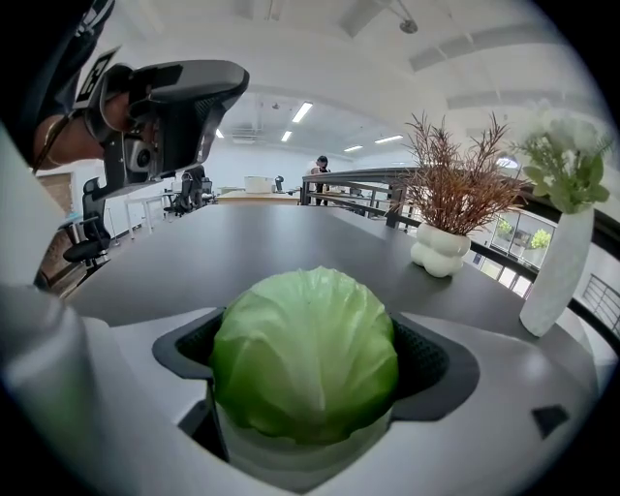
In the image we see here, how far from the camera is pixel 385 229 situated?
21.35 inches

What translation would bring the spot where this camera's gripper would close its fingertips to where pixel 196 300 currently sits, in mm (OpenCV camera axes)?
(-120, 12, 29)

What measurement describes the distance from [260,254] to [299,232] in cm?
16.6

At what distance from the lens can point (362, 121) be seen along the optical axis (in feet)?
12.923

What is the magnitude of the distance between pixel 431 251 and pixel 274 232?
0.364 metres

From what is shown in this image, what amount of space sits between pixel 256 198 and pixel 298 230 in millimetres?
1094

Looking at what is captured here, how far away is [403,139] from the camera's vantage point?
398.3 centimetres

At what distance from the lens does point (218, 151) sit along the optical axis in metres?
5.487

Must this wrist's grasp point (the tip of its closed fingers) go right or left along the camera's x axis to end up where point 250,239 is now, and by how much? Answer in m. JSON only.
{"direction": "left", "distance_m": 0.127}

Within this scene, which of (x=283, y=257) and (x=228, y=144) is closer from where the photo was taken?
(x=283, y=257)

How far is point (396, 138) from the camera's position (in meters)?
3.836

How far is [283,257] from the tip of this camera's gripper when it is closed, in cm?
16.0

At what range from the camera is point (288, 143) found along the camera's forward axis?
238.07 inches

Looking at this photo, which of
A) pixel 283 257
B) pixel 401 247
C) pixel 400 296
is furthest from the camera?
pixel 401 247

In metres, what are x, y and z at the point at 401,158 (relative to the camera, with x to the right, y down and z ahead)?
(3.443, -3.150, 4.399)

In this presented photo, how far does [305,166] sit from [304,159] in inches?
13.23

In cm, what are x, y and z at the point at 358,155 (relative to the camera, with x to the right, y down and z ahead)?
(229.4, -399.3, 582.8)

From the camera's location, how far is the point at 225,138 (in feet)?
17.510

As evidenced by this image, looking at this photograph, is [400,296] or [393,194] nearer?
[400,296]

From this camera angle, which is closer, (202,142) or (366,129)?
(202,142)

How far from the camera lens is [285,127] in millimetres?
5208

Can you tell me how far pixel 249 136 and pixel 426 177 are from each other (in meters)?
7.543

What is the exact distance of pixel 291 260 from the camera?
0.831 ft

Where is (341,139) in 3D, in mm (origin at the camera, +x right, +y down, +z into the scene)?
(1451, -4566, 5490)

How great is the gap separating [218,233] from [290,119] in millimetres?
6348

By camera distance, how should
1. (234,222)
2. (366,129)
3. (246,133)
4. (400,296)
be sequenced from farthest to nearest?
1. (246,133)
2. (366,129)
3. (234,222)
4. (400,296)
